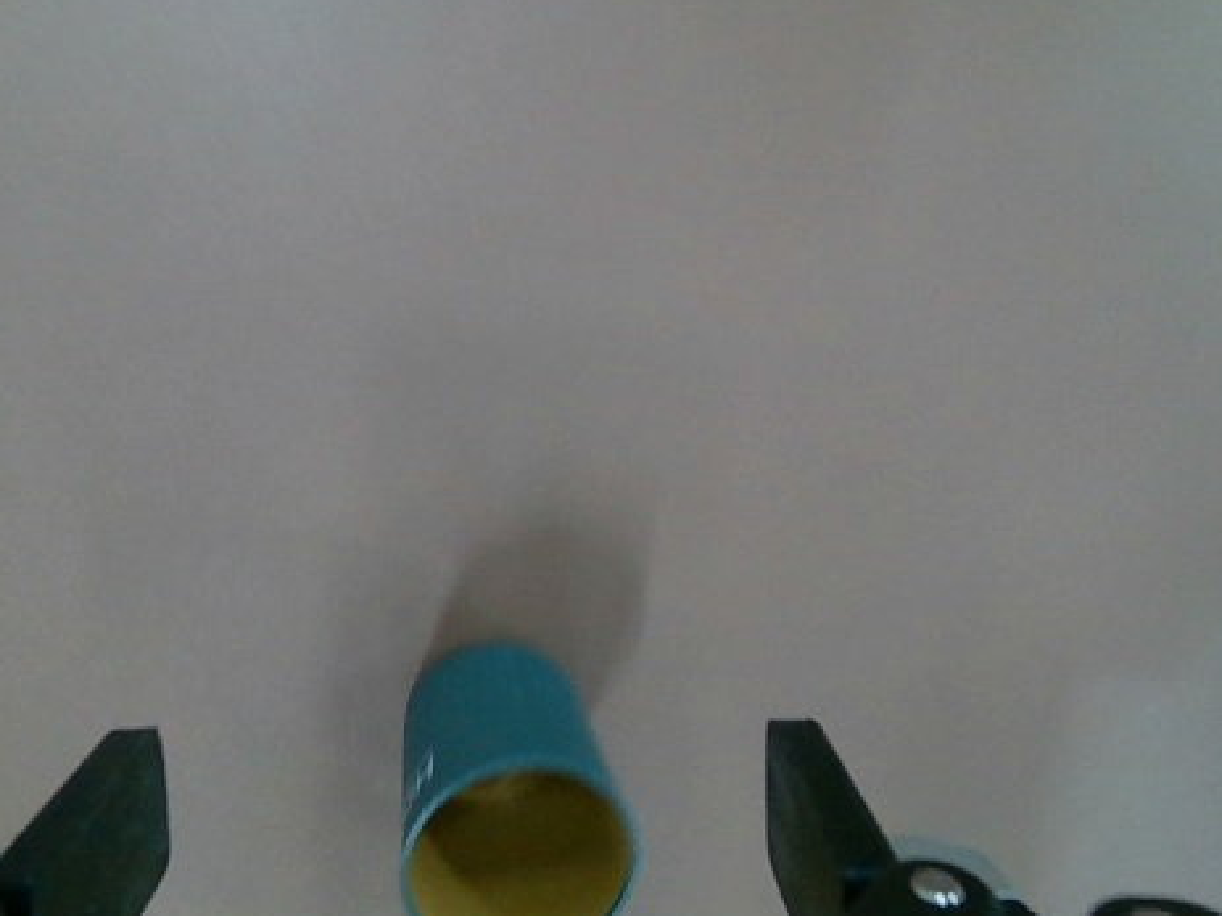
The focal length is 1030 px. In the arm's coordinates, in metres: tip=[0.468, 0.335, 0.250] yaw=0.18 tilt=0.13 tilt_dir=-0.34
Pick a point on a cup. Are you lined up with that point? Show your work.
Cup: pixel (489, 748)
Where the gripper would land: (429, 409)
Error right in the picture ~ 0.015 m
Error up in the picture ~ -0.097 m
Picture right, in the arm's axes = (cos(yaw), sin(yaw)) = (cos(0.18), sin(0.18)) = (0.984, 0.179)
Picture up, in the arm's axes = (-sin(yaw), cos(yaw)) = (-0.179, 0.984)
Move = error right * picture right + error up * picture up = 0.015 * (0.984, 0.179) + (-0.097) * (-0.179, 0.984) = (0.032, -0.093) m
Target = tip + move = (0.468, 0.335) + (0.032, -0.093) = (0.500, 0.242) m
Length of the move = sqrt(0.032**2 + (-0.093)**2) = 0.098 m
Lined up (within 0.02 m)? 0.098 >= 0.02, so no
